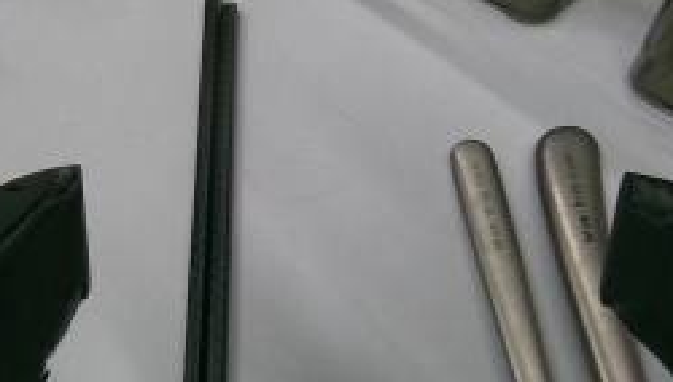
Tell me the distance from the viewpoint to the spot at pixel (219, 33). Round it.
21 cm
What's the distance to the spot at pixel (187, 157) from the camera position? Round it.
19 cm
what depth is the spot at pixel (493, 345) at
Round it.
15 cm
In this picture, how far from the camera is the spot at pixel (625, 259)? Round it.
9 cm
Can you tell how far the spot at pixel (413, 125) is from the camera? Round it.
19 cm
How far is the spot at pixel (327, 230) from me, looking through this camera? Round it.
17 cm
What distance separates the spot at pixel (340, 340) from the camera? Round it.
15 cm
